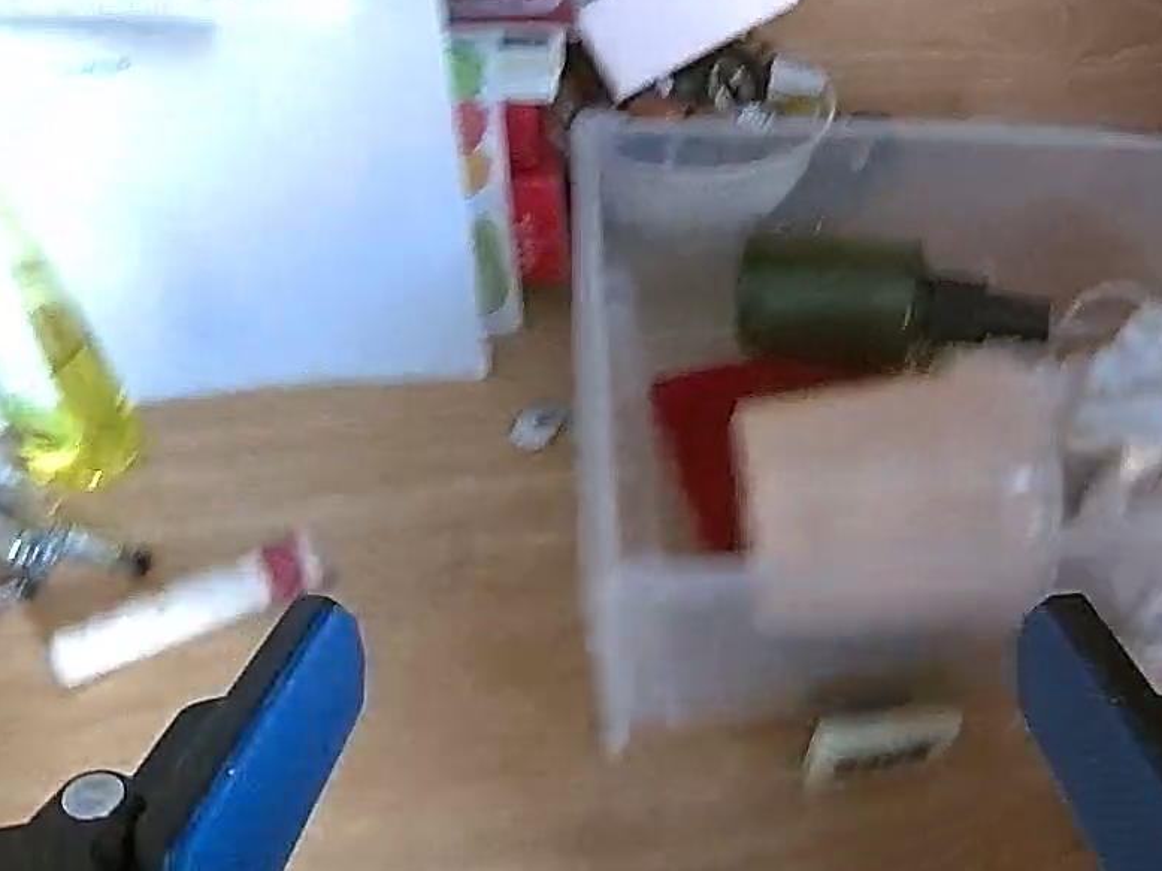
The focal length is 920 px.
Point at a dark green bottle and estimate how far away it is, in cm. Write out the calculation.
Location: (841, 299)
Opposite edges: (734, 293), (1055, 326)
Size in the image = sqrt((1055 - 734)**2 + (326 - 293)**2) = 323 px
Physical size ~ 9.4 cm
Depth = focal length * physical size / size in the image = 920 * 9.4 / 323 = 26.8 cm
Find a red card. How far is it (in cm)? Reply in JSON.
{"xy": [707, 426], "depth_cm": 26.3}
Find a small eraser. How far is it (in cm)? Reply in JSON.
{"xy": [878, 747], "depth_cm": 18.7}
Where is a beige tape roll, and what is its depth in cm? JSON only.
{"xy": [901, 501], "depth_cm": 18.6}
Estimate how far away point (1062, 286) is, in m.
0.33
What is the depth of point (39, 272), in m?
0.22
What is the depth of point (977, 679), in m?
0.21
